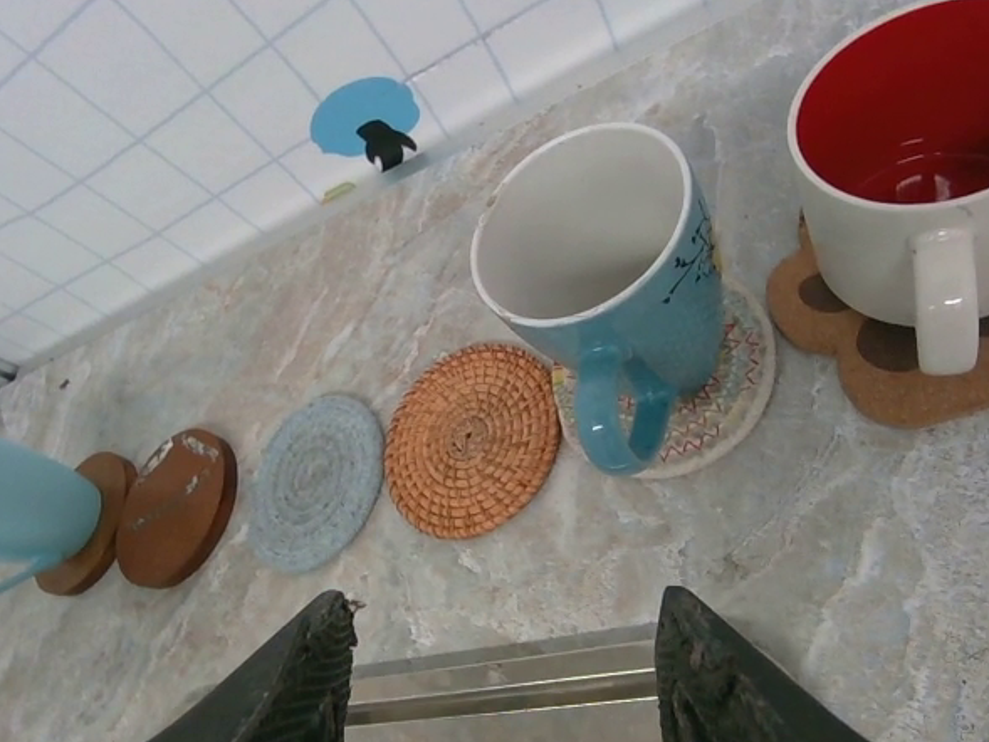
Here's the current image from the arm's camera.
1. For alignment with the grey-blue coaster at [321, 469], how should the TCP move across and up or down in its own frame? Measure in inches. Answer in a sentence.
The alignment correction needed for the grey-blue coaster at [321, 469] in the gripper's frame is 4.1 in left and 5.6 in down.
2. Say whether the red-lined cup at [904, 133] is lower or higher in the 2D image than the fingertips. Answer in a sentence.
The red-lined cup at [904, 133] is higher in the 2D image.
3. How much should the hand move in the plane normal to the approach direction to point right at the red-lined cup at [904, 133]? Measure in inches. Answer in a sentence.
Aligning the claw with the red-lined cup at [904, 133] in gripper coordinates takes 6.3 in right and 2.0 in up.
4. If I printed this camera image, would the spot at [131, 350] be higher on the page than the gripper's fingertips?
Yes.
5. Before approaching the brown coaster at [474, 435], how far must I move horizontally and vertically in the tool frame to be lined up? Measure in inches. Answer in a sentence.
To center the brown coaster at [474, 435] on the tool axis, the gripper moves 0.5 in left and 4.0 in down.
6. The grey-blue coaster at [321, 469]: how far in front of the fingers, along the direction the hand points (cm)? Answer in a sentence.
Projected onto the approach axis, the distance from the fingertips to the grey-blue coaster at [321, 469] comes to 25.7 cm.
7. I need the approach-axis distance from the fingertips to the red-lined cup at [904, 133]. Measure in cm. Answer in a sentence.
Moving straight along its axis, the tool tip reaches the level of the red-lined cup at [904, 133] after 20.7 cm.
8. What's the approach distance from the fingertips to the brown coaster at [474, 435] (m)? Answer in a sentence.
The approach depth from the fingertips to the brown coaster at [474, 435] is about 0.227 m.
